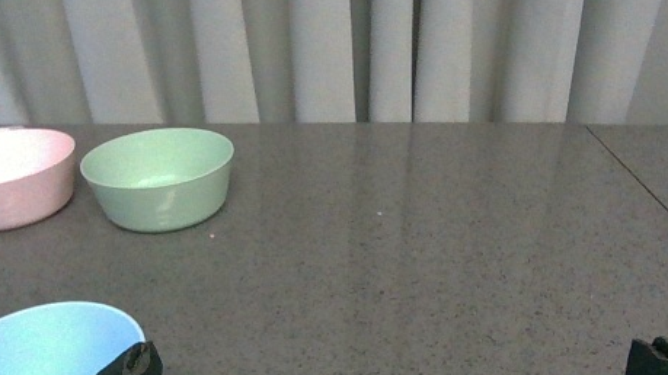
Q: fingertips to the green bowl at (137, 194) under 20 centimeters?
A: No.
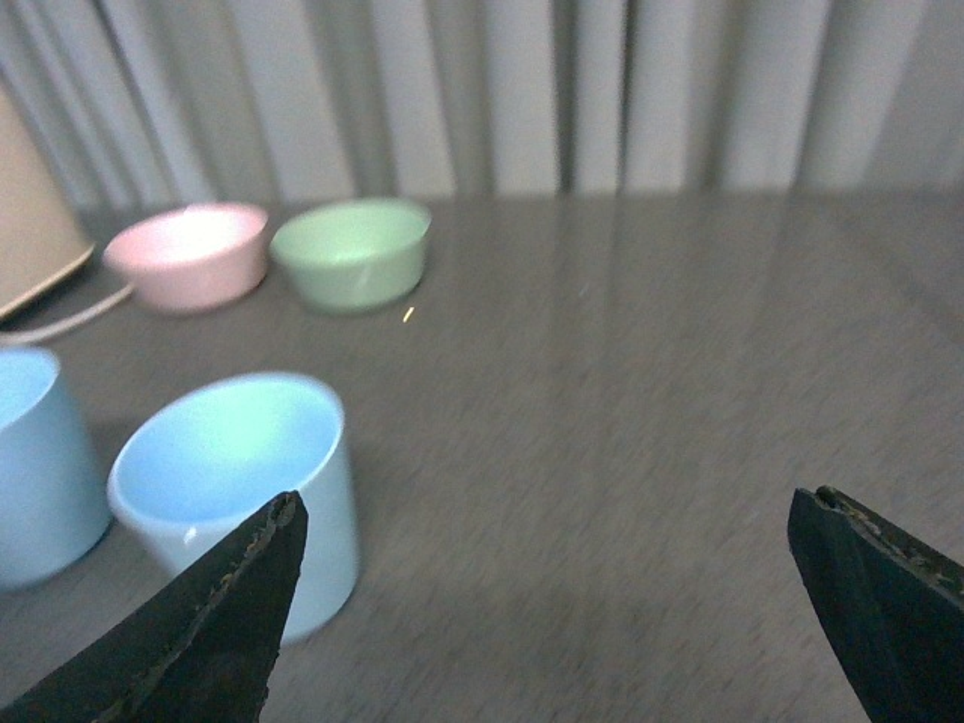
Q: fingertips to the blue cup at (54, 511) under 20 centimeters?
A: No.
